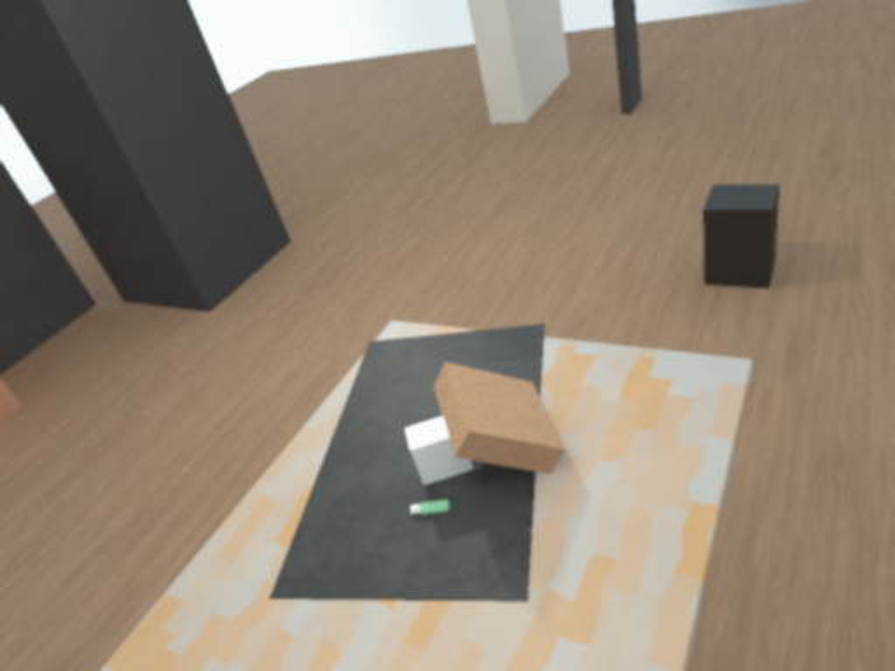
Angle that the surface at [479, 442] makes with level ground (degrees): 89
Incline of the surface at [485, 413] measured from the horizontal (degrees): 37
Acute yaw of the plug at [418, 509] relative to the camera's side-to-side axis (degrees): 1
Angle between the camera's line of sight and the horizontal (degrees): 35
